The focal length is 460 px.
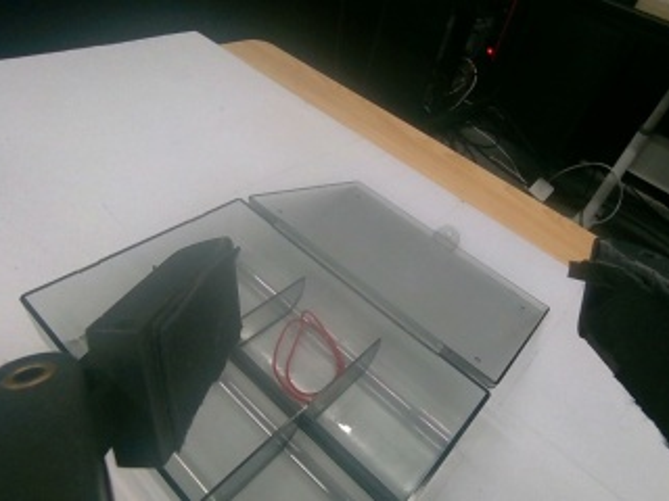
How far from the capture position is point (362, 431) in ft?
0.76

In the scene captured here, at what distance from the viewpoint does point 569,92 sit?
144.6cm

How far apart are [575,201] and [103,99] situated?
1.67 metres

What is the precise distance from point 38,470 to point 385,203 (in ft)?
1.10

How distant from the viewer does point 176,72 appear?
1.571ft

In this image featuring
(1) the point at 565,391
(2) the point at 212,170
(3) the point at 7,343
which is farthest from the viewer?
(2) the point at 212,170

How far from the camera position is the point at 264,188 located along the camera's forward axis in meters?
0.36

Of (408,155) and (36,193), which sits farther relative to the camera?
(408,155)

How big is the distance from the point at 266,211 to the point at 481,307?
15.5cm

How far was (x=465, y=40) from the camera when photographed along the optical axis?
1727mm

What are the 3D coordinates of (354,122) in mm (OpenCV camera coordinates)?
(23, -141, 498)

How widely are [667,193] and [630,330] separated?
1661mm

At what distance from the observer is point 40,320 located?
20.6cm

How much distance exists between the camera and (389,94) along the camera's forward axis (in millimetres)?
1796

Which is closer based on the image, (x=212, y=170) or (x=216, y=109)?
(x=212, y=170)

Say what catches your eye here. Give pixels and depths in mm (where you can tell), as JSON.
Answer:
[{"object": "box", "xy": [67, 303], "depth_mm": 230}, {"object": "band", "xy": [304, 349]}]

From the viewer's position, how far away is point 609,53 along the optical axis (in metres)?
1.26

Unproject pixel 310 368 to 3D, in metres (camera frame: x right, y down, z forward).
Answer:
(-0.012, 0.065, 0.252)
